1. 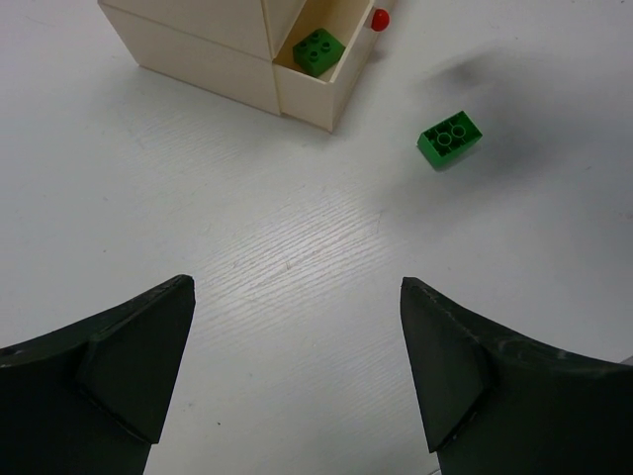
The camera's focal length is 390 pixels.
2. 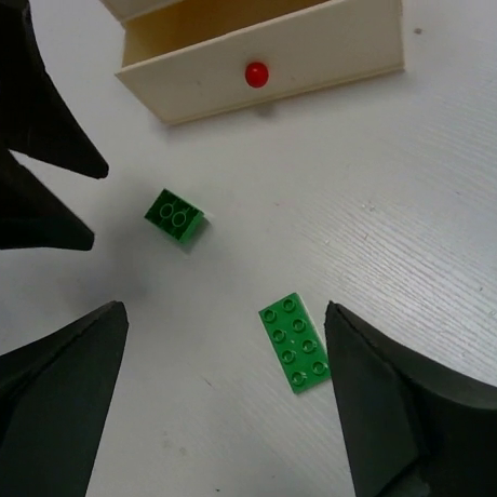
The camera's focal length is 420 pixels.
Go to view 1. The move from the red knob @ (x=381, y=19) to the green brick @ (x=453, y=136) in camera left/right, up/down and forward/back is 6.6 centimeters to the right, 11.2 centimeters down and 0.5 centimeters back.
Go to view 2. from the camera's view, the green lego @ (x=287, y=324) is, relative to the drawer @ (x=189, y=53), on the right.
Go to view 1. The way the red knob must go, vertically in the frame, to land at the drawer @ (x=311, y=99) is down.
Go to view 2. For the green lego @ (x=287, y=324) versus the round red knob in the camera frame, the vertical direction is down.
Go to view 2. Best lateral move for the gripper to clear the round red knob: left.
